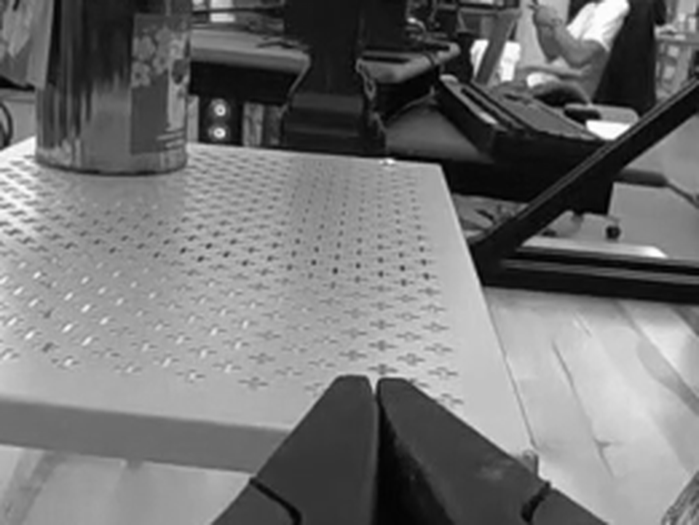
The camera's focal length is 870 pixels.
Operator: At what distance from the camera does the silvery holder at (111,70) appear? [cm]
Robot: roughly 35.6 cm
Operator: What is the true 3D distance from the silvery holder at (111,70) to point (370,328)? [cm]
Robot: roughly 18.9 cm
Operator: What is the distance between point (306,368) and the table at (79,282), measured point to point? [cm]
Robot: roughly 7.9 cm
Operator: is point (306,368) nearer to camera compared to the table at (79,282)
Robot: yes
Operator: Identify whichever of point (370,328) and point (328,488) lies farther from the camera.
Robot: point (370,328)
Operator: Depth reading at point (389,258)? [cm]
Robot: roughly 27.7 cm
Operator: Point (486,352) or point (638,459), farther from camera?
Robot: point (638,459)
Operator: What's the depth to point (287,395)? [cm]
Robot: roughly 19.4 cm
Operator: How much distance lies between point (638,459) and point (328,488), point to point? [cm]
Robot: roughly 54.5 cm
